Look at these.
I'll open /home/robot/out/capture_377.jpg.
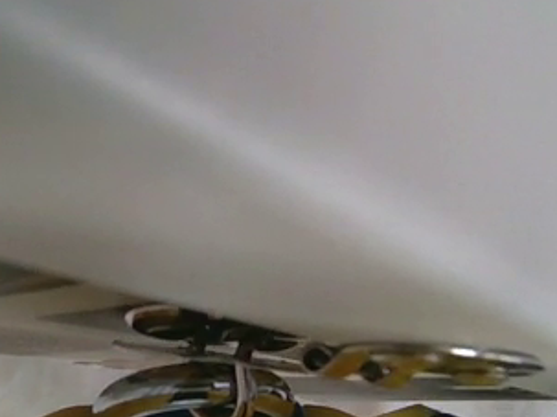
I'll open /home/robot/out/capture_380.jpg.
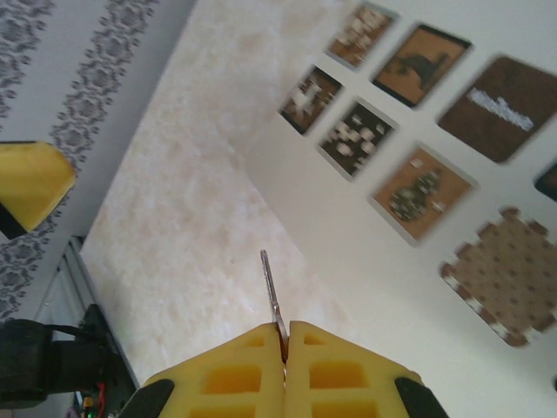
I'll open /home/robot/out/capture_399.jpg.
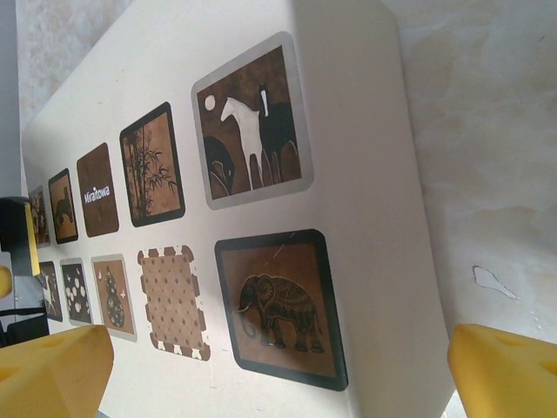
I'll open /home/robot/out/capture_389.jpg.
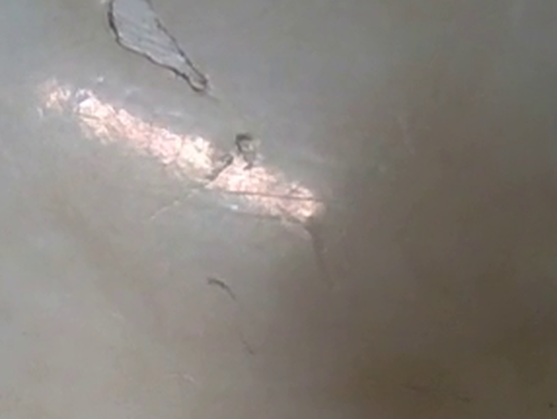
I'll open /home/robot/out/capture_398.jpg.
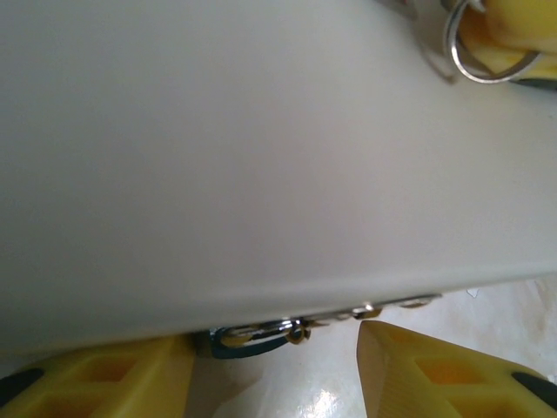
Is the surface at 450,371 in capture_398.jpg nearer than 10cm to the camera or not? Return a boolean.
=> true
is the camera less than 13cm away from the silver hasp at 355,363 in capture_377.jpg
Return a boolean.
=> true
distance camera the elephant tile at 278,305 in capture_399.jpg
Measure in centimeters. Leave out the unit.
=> 8.9
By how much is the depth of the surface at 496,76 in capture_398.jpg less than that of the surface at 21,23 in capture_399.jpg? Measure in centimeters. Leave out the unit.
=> 42.2
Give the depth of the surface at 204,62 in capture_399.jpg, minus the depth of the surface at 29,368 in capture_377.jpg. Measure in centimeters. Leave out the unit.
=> -6.7
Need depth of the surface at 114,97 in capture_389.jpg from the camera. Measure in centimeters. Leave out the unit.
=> 8.2
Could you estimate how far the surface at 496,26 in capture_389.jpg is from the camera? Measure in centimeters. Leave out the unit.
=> 6.6
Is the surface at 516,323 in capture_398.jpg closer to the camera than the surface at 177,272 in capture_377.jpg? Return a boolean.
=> false
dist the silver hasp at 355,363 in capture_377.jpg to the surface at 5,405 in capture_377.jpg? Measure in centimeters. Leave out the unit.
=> 10.4
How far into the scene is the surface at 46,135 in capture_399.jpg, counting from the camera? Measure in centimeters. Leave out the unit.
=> 20.2
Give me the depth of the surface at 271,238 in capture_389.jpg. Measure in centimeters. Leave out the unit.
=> 8.2
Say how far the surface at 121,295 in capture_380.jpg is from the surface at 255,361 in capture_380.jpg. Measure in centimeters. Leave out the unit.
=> 47.9
